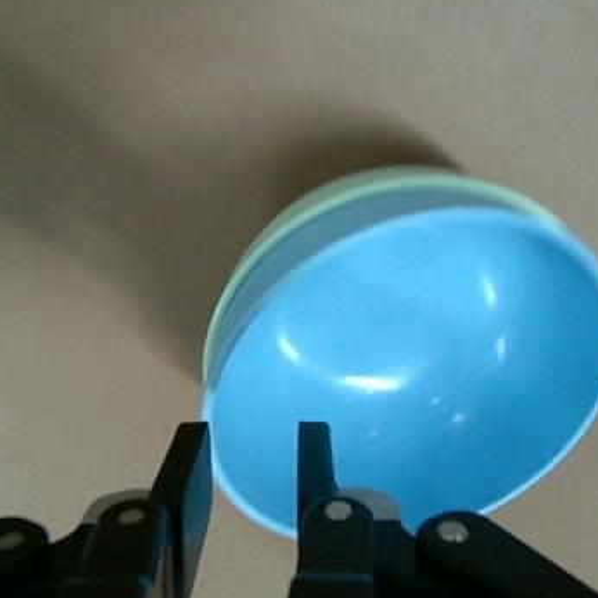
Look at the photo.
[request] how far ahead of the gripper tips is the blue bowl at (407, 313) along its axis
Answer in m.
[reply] About 0.093 meters
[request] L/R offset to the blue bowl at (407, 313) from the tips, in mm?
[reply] 53 millimeters to the right
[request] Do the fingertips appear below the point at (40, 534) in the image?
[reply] No
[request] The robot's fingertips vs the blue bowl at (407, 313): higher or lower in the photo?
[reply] Lower
